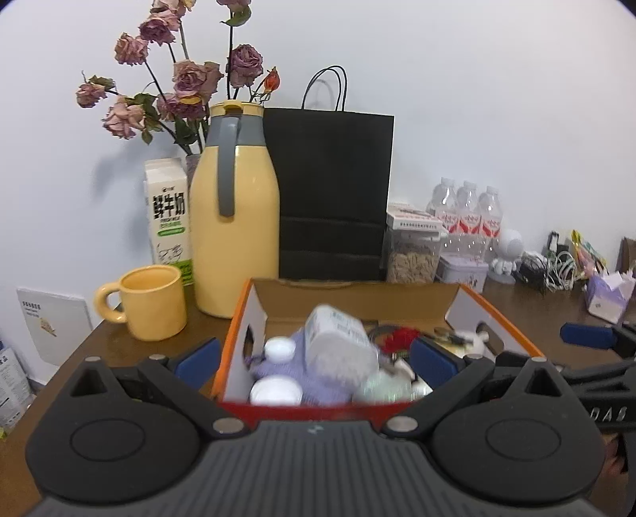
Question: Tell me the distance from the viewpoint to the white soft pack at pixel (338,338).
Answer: 26.8 centimeters

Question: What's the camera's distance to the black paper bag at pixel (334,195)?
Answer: 52.3 centimeters

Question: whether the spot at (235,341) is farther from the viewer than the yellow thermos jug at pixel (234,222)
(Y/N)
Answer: N

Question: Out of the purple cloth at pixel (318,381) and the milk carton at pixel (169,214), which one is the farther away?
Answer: the milk carton

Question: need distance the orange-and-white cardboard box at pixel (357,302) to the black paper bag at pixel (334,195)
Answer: 20.5 centimeters

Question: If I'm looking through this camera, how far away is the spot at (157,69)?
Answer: 50.1 centimeters

